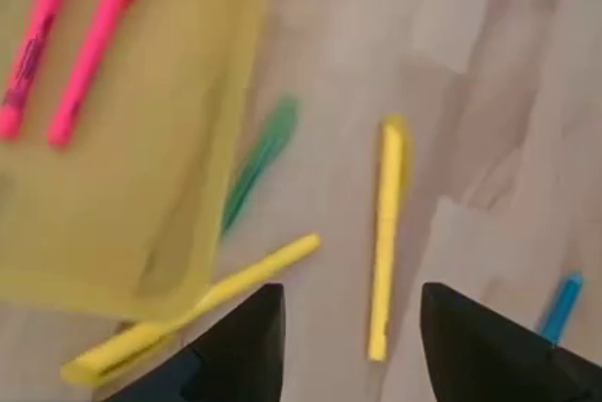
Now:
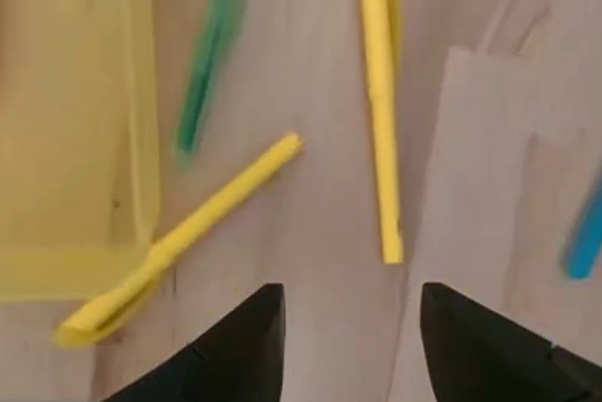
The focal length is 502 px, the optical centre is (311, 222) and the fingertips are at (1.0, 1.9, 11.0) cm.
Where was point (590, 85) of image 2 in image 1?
[538, 246]
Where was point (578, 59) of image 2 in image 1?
[530, 225]
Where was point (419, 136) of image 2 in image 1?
[409, 258]
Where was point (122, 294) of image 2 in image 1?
[138, 342]
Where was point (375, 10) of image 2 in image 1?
[392, 156]
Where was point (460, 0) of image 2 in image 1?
[452, 164]
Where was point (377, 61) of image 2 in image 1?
[388, 193]
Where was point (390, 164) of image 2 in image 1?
[386, 272]
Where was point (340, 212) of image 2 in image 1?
[339, 308]
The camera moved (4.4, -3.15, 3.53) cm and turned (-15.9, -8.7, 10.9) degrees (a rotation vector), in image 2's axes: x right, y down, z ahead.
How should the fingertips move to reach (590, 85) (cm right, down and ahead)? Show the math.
In image 1: (538, 246)
Lens distortion: small
Without the rotation = (538, 246) rotated by (15.9, 8.7, -10.9) degrees = (635, 43)
Disparity in x = 635 − 590 = 45 px
Pixels from centre = 635 − 311 = 324 px
Depth = (focal length × move right − pixels from centre × move ahead) ÷ disparity = (502 × 4.4 − 324 × 3.53) ÷ 45 = (2208.8 − 1143.72) ÷ 45 = 1065.08 ÷ 45 = 23.7 cm
Right of the camera ≈ 13.3 cm
Down from the camera ≈ -6.6 cm
Offset = (right, down, depth) − fingertips = (13.3, -6.6, 23.7) − (1.0, 1.9, 11.0) = (12.3, -8.5, 12.7) cm
Would closing now pinch that exact spot? no
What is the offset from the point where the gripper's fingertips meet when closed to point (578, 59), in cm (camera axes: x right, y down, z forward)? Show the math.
In image 1: (530, 225)
Lens distortion: small
Without the rotation = (530, 225) rotated by (15.9, 8.7, -10.9) degrees = (625, 20)
Disparity in x = 625 − 578 = 47 px
Pixels from centre = 625 − 311 = 314 px
Depth = (focal length × move right − pixels from centre × move ahead) ÷ disparity = (502 × 4.4 − 314 × 3.53) ÷ 47 = (2208.8 − 1108.42) ÷ 47 = 1100.38 ÷ 47 = 23.4 cm
Right of the camera ≈ 12.6 cm
Down from the camera ≈ -7.7 cm
Offset = (right, down, depth) − fingertips = (12.6, -7.7, 23.4) − (1.0, 1.9, 11.0) = (11.6, -9.6, 12.4) cm
Would closing now pinch that exact spot? no
